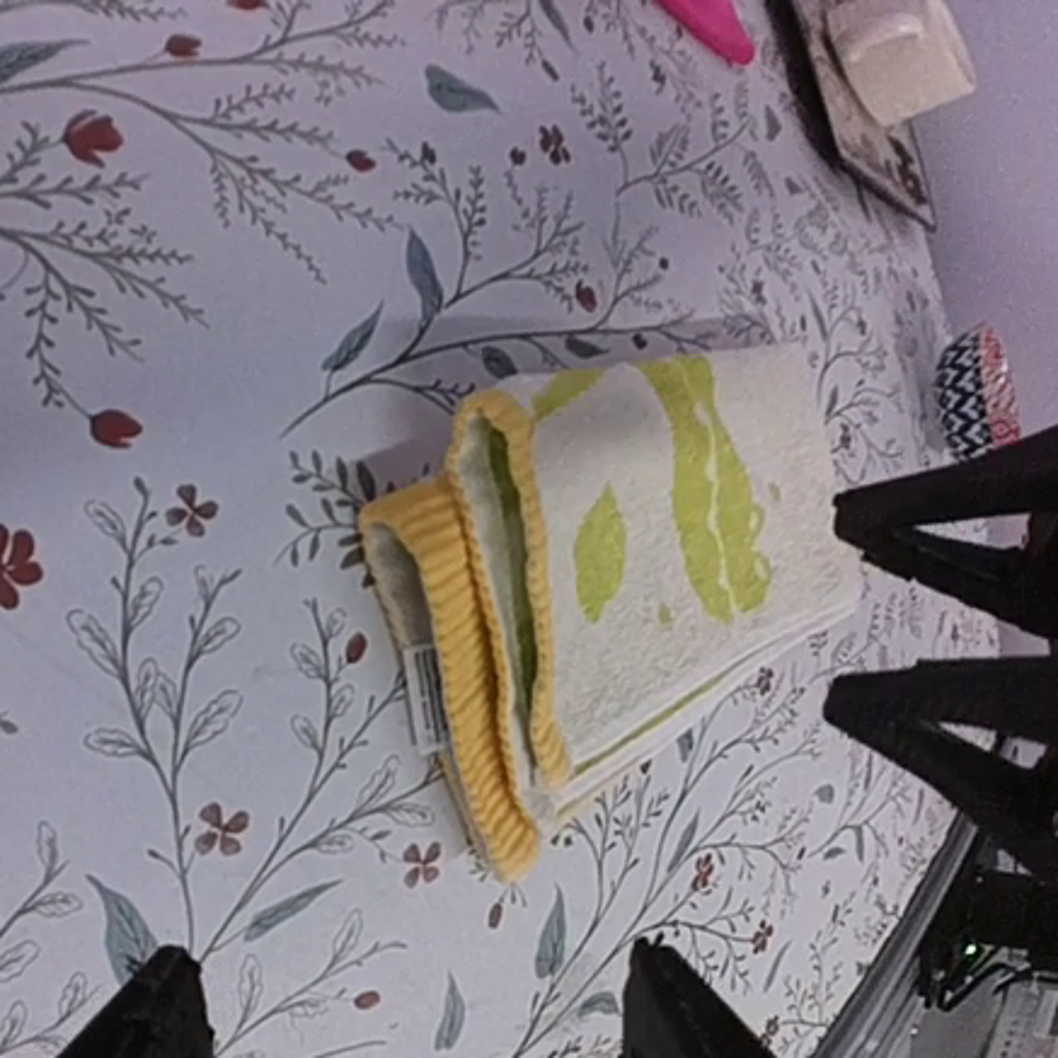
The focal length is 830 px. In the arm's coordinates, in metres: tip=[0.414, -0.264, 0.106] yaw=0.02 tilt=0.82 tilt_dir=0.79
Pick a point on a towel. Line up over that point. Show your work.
Towel: at (618, 543)
Spot straight below the gripper: (143, 828)
Error right in the picture ≈ 0.143 m
Error up in the picture ≈ 0.073 m
Picture right, in the arm's axes = (cos(yaw), sin(yaw)) = (cos(0.02), sin(0.02)) = (1.000, 0.020)
Picture up, in the arm's axes = (-sin(yaw), cos(yaw)) = (-0.020, 1.000)
Move = error right × picture right + error up × picture up = 0.143 × (1.000, 0.020) + 0.073 × (-0.020, 1.000) = (0.142, 0.076) m
New position = tip + move = (0.414, -0.264) + (0.142, 0.076) = (0.556, -0.188) m
Distance to move = √(0.142² + 0.076²) = 0.161 m
Lined up before moving (within 0.02 m)? 0.161 ≥ 0.02, so no
